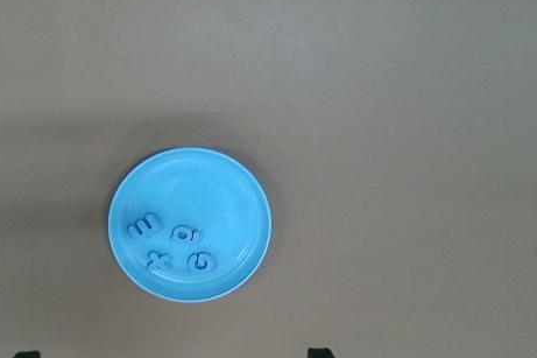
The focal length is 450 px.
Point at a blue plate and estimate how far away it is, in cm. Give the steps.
Location: (190, 215)
Edges: (108, 225), (270, 225)
Size in the image = 270 − 108 = 162 px
True size ≈ 19.7 cm
Distance from the camera = focal length × true size ÷ size in the image = 450 × 19.7 ÷ 162 = 54.7 cm
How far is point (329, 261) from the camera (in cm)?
59.0
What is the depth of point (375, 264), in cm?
59.3
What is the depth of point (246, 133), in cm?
54.5
